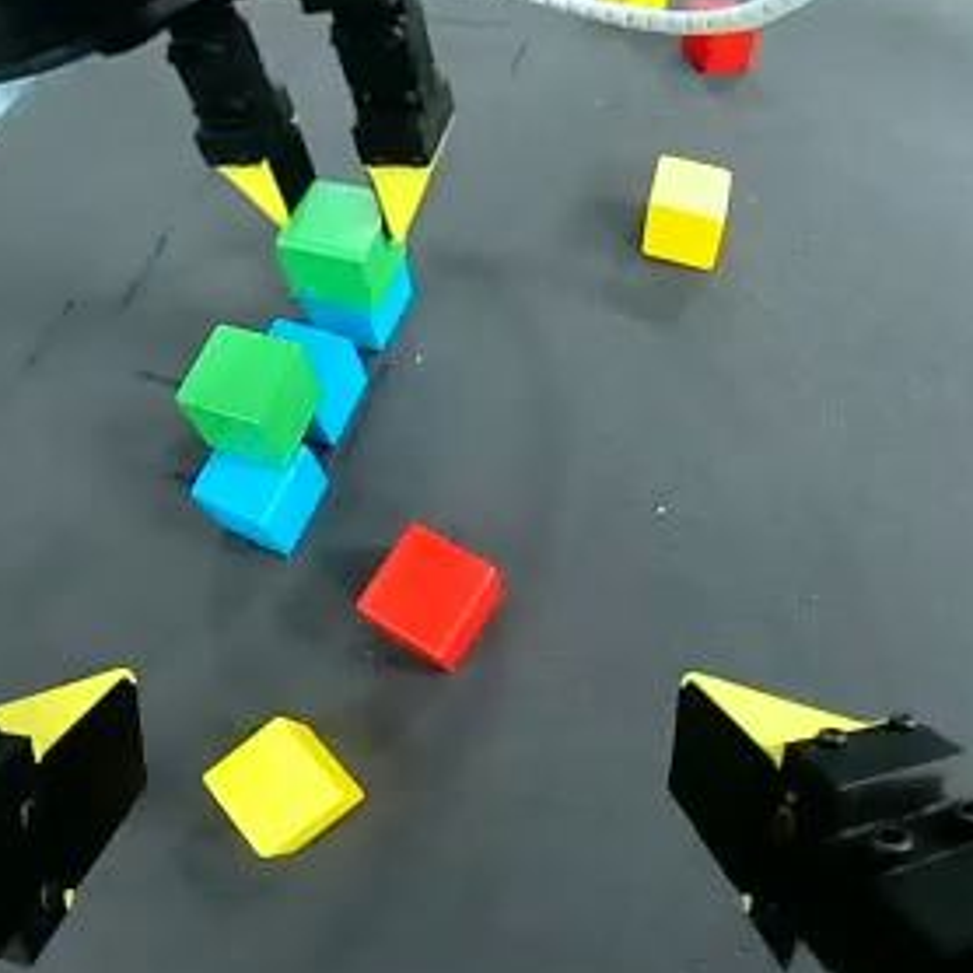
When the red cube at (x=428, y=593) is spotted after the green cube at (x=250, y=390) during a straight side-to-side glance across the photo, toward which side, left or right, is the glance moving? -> right
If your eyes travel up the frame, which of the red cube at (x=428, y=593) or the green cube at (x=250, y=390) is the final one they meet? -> the green cube
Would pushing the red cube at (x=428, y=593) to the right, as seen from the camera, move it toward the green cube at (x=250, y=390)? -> no
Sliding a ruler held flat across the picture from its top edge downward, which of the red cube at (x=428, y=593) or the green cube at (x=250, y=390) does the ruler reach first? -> the green cube
